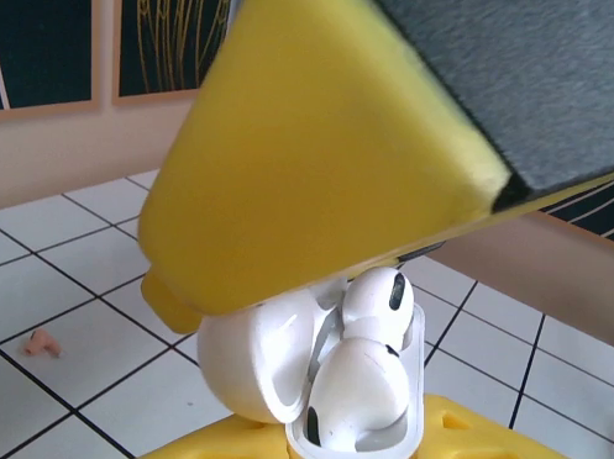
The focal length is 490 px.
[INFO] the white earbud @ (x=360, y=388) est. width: 1.4 cm
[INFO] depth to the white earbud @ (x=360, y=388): 7.0 cm
